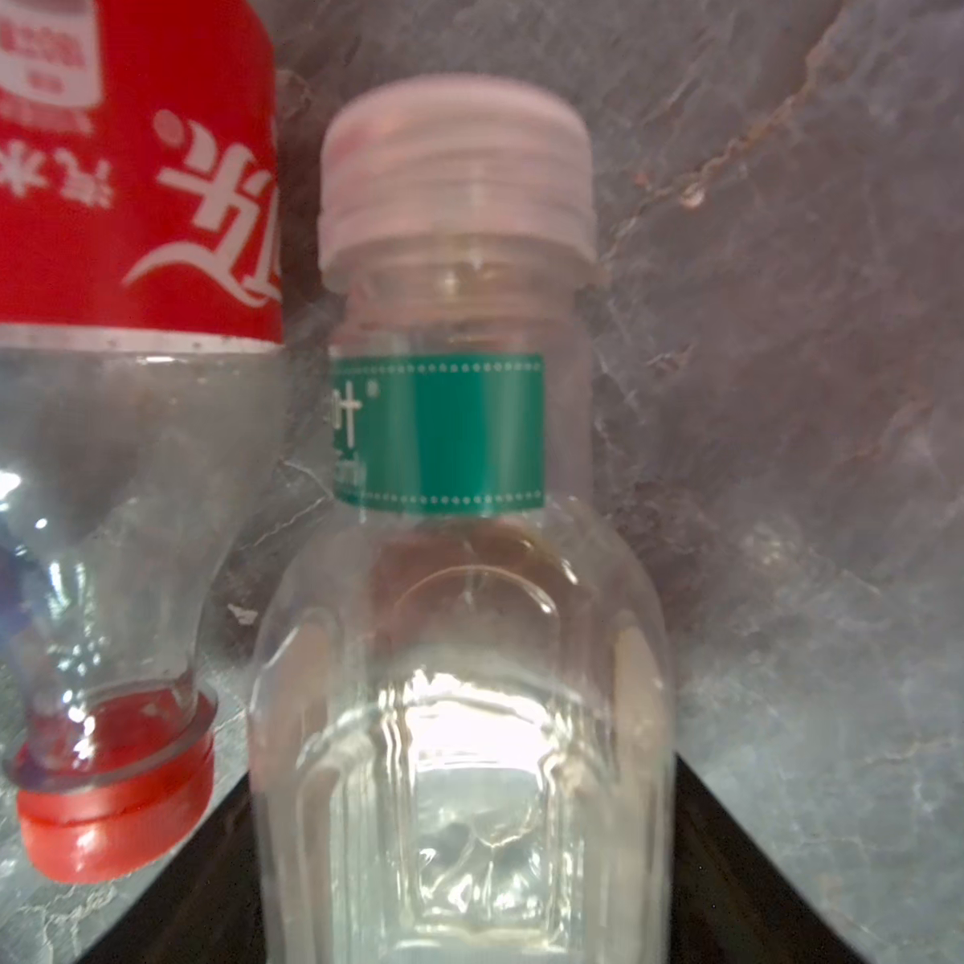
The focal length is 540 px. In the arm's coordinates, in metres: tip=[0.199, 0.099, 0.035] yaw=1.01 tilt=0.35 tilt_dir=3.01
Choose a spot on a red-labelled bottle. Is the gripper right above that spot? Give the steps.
Red-labelled bottle: pixel (23, 185)
Going straight down, the gripper lands at: (484, 692)
Offset right in the picture ≈ -0.046 m
Offset up in the picture ≈ 0.084 m
Picture right, in the arm's axes = (cos(yaw), sin(yaw)) = (cos(1.01), sin(1.01)) = (0.532, 0.847)
Picture up, in the arm's axes = (-sin(yaw), cos(yaw)) = (-0.847, 0.532)
Move = offset right · picture right + offset up · picture up = -0.046 · (0.532, 0.847) + 0.084 · (-0.847, 0.532) = (-0.096, 0.006) m
New position = tip + move = (0.199, 0.099) + (-0.096, 0.006) = (0.103, 0.105) m
Distance to move = √((-0.096)² + 0.006²) = 0.096 m
Lined up (within 0.02 m)? 0.096 ≥ 0.02, so no
